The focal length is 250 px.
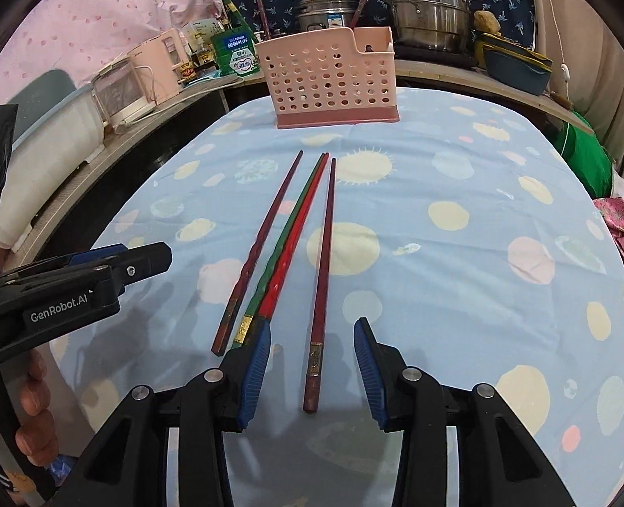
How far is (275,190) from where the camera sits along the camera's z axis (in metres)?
0.246

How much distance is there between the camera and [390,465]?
0.088 metres

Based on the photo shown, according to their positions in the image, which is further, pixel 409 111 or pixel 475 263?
pixel 409 111

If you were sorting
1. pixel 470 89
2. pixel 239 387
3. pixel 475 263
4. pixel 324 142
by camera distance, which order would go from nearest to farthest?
pixel 239 387, pixel 475 263, pixel 324 142, pixel 470 89

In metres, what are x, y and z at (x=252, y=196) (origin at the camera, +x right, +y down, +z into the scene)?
(-0.060, -0.058, 0.247)

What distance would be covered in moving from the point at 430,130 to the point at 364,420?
1.078 feet

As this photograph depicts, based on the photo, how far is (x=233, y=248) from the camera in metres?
0.205

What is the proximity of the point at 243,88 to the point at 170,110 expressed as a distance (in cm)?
39.1

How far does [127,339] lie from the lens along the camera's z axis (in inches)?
6.41

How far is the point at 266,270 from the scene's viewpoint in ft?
0.590

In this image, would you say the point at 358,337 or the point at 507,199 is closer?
the point at 358,337

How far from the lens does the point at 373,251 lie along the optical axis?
6.93 inches

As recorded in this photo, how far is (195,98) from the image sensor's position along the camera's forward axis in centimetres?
49.3

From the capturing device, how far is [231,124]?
1.432 ft

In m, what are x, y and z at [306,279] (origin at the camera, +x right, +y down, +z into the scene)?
(-0.004, 0.018, 0.172)

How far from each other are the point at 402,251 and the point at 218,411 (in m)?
0.151

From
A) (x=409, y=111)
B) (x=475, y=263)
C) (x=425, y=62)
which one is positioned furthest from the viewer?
(x=425, y=62)

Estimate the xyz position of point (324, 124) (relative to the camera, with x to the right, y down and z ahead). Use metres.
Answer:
(0.017, -0.185, 0.332)

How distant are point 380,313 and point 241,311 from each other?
0.292ft

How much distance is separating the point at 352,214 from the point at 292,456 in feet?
0.579

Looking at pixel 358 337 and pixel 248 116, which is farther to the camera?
pixel 248 116

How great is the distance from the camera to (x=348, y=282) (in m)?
0.164

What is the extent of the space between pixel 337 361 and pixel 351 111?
320 mm
